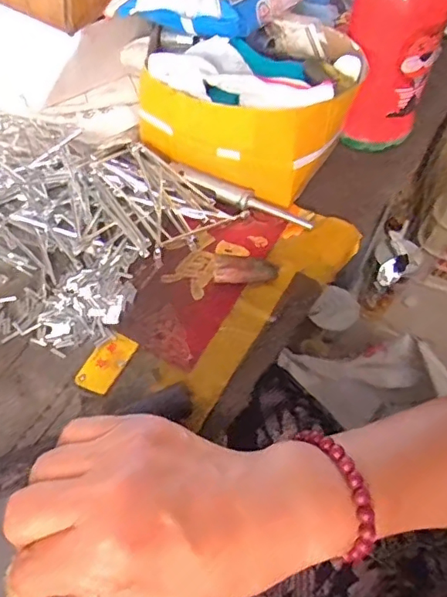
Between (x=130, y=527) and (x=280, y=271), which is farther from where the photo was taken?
(x=280, y=271)

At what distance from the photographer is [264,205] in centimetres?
45.8

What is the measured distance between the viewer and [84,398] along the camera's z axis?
1.167 ft

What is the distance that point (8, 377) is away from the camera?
14.22 inches

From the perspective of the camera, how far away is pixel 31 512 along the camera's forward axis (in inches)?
9.65

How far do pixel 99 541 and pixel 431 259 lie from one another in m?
1.05

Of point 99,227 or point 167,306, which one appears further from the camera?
point 99,227

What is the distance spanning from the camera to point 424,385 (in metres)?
0.90

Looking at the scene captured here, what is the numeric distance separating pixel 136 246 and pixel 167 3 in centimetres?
20.1

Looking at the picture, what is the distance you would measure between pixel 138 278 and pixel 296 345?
60.7 centimetres

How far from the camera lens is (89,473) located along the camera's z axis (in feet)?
0.82

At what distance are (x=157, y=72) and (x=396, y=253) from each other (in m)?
0.67

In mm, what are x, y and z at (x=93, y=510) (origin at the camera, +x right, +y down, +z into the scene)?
(-56, 90, 237)

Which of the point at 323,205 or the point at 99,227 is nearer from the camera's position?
the point at 99,227

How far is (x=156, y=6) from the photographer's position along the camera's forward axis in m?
0.43

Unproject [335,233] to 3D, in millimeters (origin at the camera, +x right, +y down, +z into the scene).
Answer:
(93, -55, 457)

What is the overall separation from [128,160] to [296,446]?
30.1 cm

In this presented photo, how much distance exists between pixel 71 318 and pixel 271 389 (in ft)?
0.65

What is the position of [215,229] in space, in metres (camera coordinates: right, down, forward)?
(-0.007, -0.058, 0.453)

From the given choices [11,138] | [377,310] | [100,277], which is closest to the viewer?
[100,277]

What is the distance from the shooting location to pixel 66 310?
392 mm

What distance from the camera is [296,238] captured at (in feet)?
1.48

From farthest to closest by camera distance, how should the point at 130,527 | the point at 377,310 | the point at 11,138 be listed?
the point at 377,310
the point at 11,138
the point at 130,527
